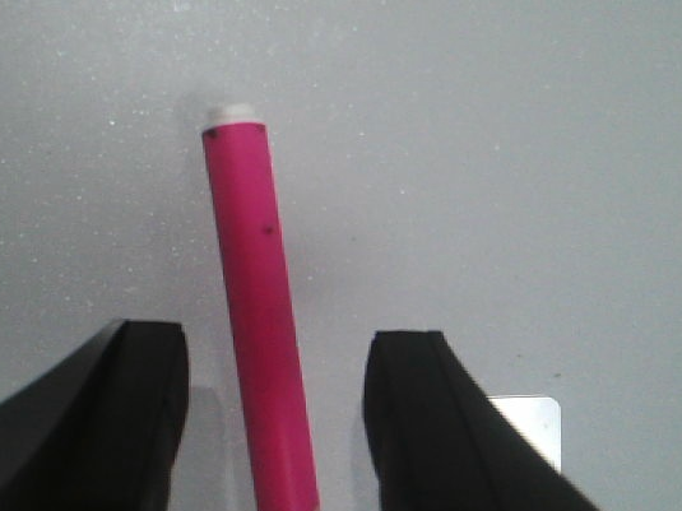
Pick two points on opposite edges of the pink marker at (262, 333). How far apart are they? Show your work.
Real span ≈ 1.5 cm
Edge pixels: (233, 338), (295, 329)
Span in pixels = √((295 - 233)² + (338 - 329)²) = 63 px
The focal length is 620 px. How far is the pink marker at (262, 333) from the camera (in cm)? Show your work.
Distance from the camera = focal length · real span / span in pixels = 620 · 1.5 / 63 = 14.8 cm
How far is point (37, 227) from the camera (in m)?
0.156
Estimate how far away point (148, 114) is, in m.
0.159
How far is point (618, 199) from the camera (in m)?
0.169
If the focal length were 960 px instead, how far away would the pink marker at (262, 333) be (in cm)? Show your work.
Distance from the camera = focal length · real span / span in pixels = 960 · 1.5 / 63 = 22.9 cm
